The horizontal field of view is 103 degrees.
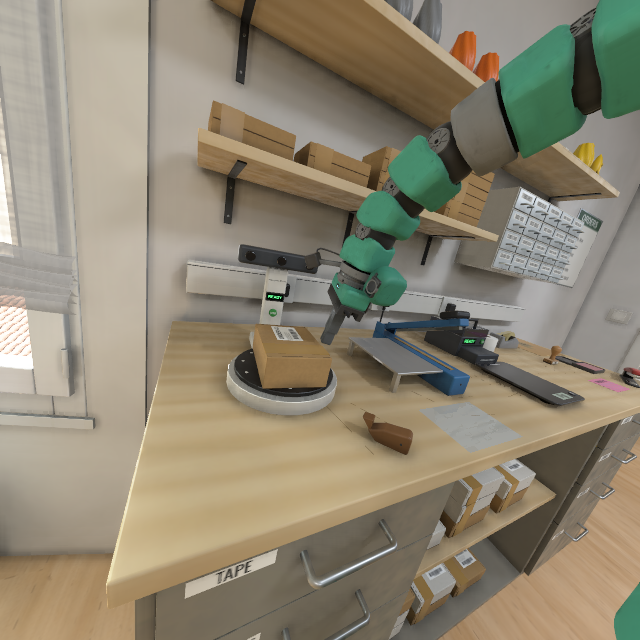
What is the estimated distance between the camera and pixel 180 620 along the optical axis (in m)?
0.251

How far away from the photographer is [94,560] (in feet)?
2.803

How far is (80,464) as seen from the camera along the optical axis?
765mm

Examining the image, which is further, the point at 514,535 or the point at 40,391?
the point at 514,535

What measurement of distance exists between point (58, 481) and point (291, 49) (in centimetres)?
138.2

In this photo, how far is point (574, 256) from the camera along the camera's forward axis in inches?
59.15

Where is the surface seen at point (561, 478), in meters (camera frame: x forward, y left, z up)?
(0.885, -0.848, -0.557)

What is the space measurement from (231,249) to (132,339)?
36.0cm

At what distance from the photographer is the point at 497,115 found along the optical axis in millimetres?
268

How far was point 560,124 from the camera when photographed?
0.850 feet

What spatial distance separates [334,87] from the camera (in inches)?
27.13

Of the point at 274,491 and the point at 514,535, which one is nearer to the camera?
the point at 274,491

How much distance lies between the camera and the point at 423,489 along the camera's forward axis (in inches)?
13.41

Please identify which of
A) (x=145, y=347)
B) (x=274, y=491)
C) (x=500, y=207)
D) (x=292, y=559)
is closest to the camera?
(x=274, y=491)

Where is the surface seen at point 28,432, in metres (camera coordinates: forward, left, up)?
(0.714, 0.826, -0.319)

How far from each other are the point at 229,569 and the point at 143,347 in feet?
2.003

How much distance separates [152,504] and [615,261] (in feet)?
8.426

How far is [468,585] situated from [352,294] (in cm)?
119.2

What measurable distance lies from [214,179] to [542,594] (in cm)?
190.2

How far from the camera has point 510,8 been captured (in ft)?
2.727

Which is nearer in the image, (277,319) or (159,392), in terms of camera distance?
(159,392)

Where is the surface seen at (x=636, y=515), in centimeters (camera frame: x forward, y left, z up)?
(150.0, -188.4, -116.4)

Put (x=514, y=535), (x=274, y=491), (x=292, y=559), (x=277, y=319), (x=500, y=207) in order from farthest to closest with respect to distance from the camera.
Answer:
(x=514, y=535)
(x=500, y=207)
(x=277, y=319)
(x=292, y=559)
(x=274, y=491)
